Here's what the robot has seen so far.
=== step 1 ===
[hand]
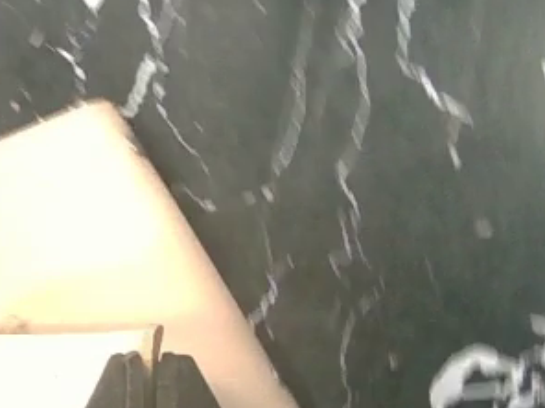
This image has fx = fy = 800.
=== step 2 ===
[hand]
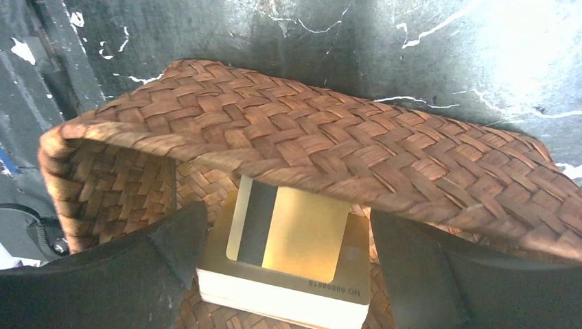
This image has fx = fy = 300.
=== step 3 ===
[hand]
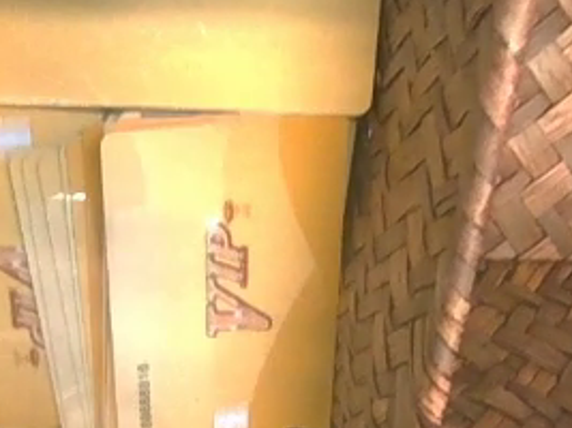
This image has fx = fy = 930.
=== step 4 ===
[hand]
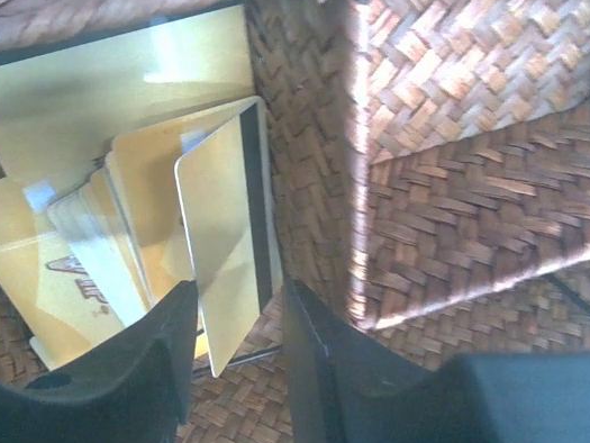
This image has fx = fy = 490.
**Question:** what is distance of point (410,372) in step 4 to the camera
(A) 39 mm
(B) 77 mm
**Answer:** B

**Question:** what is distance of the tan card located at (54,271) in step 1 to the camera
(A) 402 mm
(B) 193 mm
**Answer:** B

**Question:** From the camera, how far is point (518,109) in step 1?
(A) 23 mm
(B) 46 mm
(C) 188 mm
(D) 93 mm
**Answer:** C

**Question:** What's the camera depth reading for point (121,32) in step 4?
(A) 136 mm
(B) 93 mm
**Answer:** A

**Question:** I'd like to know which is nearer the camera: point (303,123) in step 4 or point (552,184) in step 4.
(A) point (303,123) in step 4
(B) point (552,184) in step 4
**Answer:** A

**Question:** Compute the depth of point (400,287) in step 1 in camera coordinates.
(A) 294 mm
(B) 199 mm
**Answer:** B

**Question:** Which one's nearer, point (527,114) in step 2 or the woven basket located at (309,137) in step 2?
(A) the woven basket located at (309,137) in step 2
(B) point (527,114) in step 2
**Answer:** A

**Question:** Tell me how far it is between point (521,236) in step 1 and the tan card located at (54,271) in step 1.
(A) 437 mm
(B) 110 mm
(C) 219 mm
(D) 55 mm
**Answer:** B

